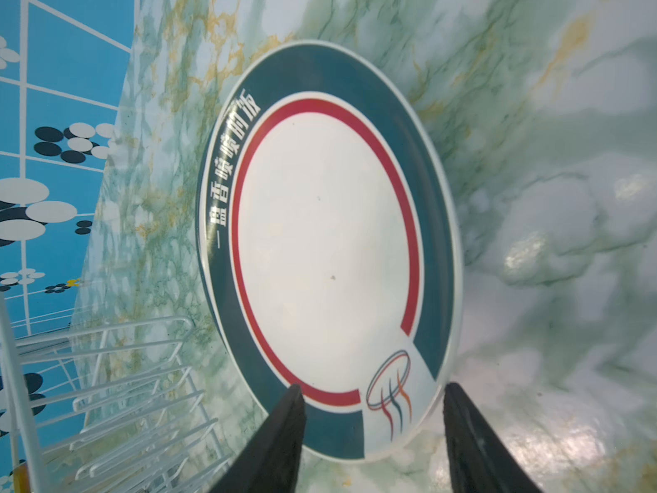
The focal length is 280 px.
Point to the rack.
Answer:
[17, 386]

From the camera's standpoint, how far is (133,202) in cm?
38.5

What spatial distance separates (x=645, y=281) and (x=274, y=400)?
0.177 meters

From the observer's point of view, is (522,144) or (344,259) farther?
(344,259)

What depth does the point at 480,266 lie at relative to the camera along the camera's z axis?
0.357ft

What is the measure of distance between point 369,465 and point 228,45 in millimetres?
280

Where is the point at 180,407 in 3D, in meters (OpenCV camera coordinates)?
(-0.165, 0.173, 0.356)

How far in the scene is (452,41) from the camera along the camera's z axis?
0.351 feet

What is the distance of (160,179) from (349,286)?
0.271 meters

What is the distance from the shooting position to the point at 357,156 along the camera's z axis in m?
0.122

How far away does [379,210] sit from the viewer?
0.121 metres

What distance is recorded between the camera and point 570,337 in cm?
9.0

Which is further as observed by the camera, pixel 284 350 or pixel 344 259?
pixel 284 350

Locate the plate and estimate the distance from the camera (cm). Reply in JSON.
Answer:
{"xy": [326, 256], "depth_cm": 15.2}

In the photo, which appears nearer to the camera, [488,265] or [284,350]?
[488,265]

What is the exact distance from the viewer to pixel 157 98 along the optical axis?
1.001 feet

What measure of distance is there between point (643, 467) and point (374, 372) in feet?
0.319

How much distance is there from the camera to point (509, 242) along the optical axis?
0.101 metres

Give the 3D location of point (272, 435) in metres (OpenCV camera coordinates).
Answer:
(-0.013, 0.045, 0.075)
